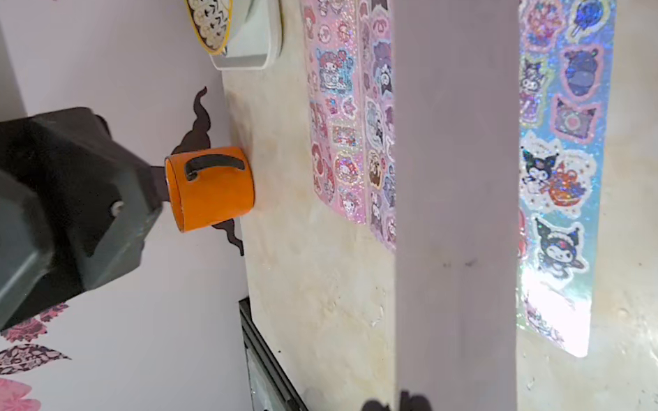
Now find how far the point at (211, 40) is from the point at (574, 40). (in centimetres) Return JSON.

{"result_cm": 41.6}

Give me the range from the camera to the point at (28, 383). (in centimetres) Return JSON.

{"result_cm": 69.8}

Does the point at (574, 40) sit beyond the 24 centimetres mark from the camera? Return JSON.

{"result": false}

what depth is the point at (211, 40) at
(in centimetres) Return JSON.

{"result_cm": 50.3}

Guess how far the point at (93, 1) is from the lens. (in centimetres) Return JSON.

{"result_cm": 59.2}

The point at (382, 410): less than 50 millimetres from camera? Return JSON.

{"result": false}

